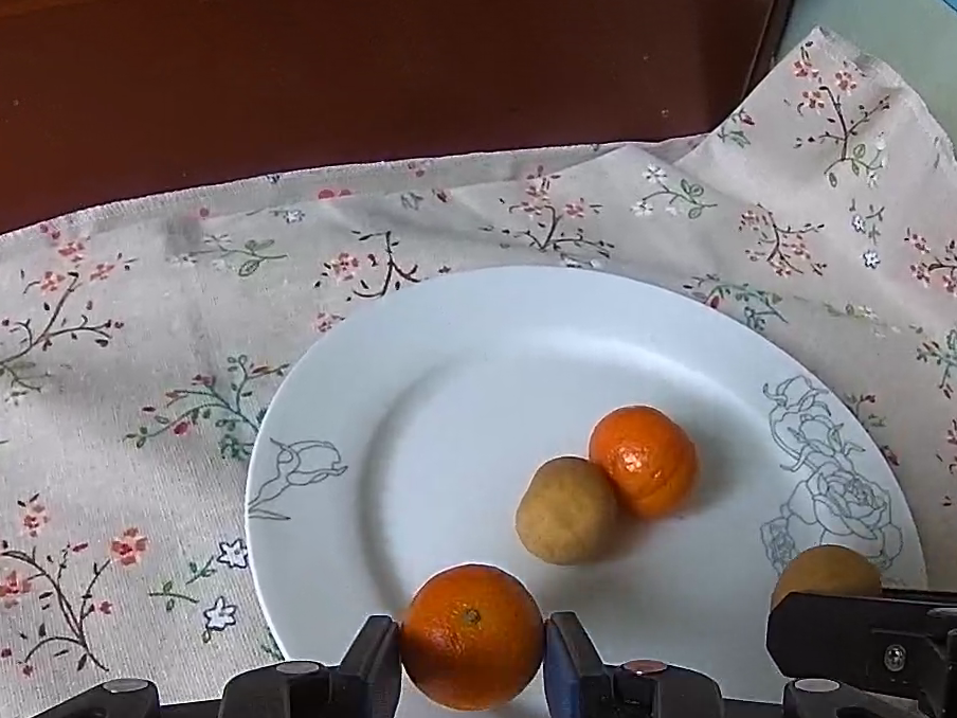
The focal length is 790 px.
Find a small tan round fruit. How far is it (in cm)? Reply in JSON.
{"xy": [566, 510], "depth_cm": 20.0}
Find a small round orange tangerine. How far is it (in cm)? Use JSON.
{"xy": [470, 636], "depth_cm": 14.0}
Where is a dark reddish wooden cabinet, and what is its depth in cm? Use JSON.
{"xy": [265, 30], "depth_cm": 25.1}
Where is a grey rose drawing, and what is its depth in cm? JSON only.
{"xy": [835, 495], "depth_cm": 23.8}
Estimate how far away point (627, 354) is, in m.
0.271
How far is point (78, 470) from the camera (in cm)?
21.1
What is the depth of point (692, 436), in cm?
25.4
